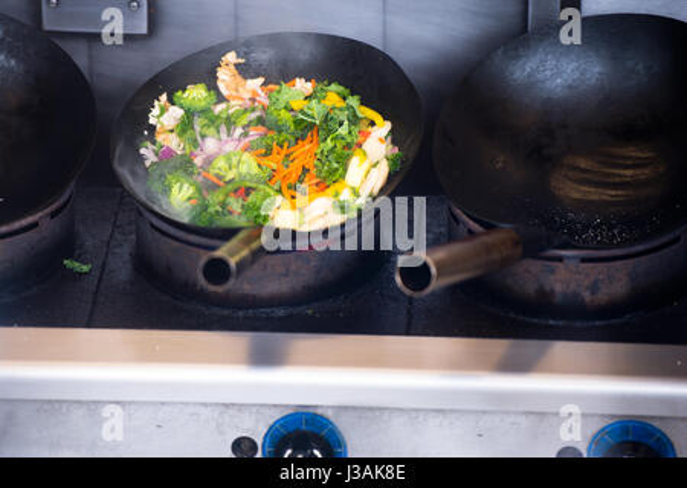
Camera-to-broccoli floret near (237, 168) range? -> around 1.47 m
Camera-to-wok handle near (458, 261) range? -> around 1.22 m
Camera-to-wok with vegetables near (267, 133) range? -> around 1.52 m
